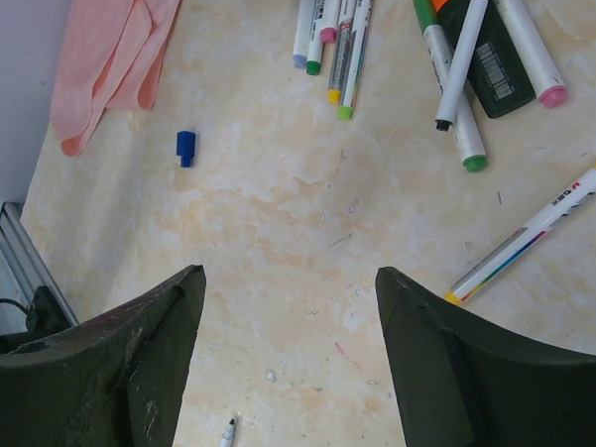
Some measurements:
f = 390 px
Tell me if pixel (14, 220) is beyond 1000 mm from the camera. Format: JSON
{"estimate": false}

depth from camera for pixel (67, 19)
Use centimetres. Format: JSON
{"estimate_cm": 54.8}

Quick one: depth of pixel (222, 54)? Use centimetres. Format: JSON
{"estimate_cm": 35.5}

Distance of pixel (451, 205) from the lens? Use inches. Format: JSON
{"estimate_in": 9.0}

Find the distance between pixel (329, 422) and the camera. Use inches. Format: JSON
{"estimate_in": 10.6}

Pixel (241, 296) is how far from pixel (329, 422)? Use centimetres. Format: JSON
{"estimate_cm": 11.8}

